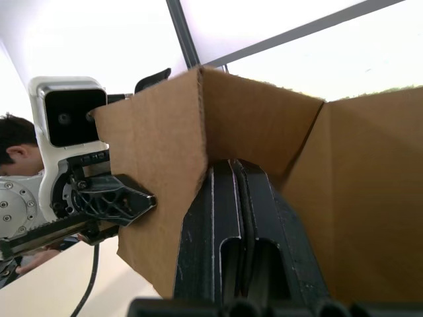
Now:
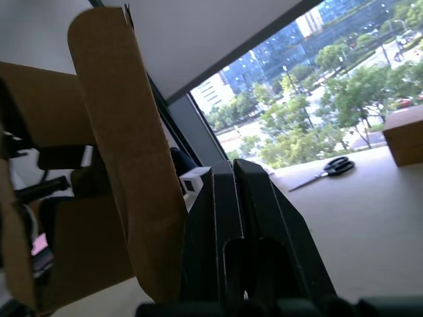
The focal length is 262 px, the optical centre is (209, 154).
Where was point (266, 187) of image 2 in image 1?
on the gripper
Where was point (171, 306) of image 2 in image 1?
on the gripper
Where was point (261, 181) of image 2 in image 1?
on the gripper
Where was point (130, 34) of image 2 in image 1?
moved
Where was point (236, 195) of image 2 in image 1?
on the gripper
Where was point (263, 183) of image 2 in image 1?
on the gripper
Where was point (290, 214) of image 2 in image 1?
on the gripper
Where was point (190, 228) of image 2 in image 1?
on the gripper
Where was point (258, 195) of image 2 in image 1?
on the gripper
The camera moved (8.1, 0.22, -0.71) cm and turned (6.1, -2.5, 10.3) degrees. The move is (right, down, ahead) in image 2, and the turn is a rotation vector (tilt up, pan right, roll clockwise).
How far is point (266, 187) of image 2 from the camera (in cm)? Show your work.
In image 1: it moves with the camera, so can't triangulate
Estimated depth: about 7.2 cm
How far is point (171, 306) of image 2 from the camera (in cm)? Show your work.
In image 1: it moves with the camera, so can't triangulate
Estimated depth: about 5.1 cm
